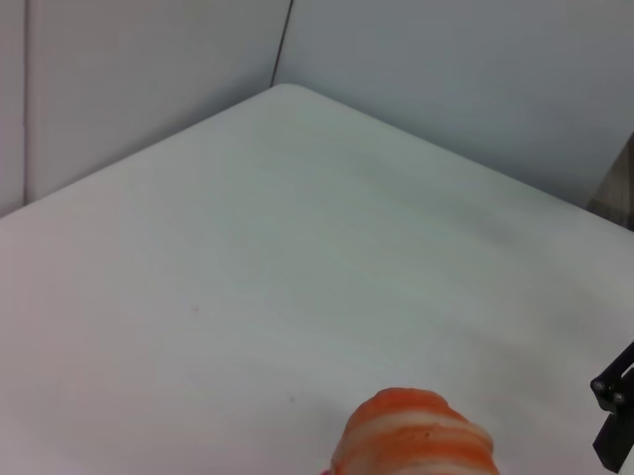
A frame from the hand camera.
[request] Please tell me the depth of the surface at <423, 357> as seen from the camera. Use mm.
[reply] 399
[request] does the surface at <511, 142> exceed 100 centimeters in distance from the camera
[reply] no
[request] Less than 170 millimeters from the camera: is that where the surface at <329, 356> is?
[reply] no
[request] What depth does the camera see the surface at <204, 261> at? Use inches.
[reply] 16.5
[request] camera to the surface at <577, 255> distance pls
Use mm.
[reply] 566
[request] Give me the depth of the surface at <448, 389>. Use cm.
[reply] 38.2
